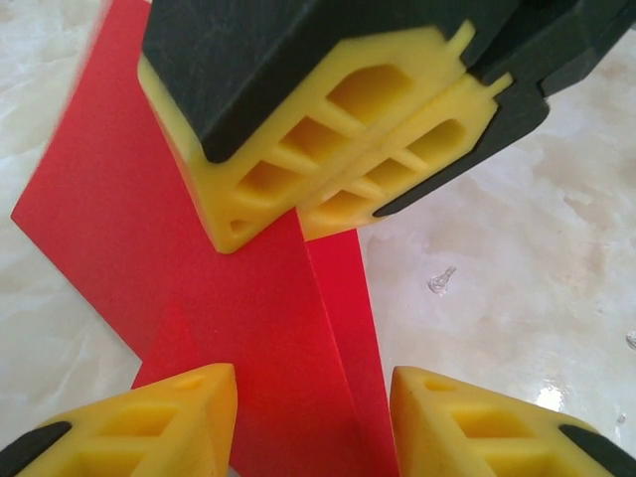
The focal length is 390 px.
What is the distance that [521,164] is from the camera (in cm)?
17.6

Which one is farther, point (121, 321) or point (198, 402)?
point (121, 321)

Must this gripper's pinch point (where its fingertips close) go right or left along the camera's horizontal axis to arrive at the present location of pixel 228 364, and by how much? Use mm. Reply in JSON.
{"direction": "left", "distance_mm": 20}

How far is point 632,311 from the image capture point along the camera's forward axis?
14.4 centimetres

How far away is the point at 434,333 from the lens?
0.449ft

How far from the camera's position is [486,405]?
7.1 cm

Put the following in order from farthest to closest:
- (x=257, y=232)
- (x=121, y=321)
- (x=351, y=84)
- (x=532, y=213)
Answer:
(x=532, y=213)
(x=121, y=321)
(x=257, y=232)
(x=351, y=84)

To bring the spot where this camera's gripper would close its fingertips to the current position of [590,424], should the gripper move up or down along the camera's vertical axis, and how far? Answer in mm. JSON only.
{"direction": "down", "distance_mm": 25}

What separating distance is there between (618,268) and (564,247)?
2.1cm

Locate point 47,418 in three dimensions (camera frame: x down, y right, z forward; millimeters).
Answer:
(55, -82, 119)

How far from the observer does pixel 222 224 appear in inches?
2.76

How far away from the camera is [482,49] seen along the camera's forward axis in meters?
0.051

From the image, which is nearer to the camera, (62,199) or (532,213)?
(62,199)

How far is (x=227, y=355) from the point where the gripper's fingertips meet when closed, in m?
0.023

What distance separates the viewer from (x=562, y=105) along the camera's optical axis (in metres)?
0.196

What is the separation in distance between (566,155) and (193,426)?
7.63 inches

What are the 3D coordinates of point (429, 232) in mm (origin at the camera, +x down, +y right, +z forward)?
(-4, 47, 157)

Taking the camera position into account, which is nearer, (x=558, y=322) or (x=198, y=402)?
(x=198, y=402)

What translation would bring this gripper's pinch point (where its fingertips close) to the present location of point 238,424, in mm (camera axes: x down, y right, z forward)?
(13, -20, 7)

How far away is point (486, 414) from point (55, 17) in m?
0.272

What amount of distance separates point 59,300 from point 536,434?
5.77 inches

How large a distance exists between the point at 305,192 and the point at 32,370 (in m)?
0.118

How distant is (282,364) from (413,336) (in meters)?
0.063

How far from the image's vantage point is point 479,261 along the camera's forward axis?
151 mm

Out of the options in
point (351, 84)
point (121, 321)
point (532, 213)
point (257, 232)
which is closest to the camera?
point (351, 84)

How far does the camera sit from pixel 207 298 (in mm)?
95

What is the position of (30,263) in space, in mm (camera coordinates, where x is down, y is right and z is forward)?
(8, -104, 143)
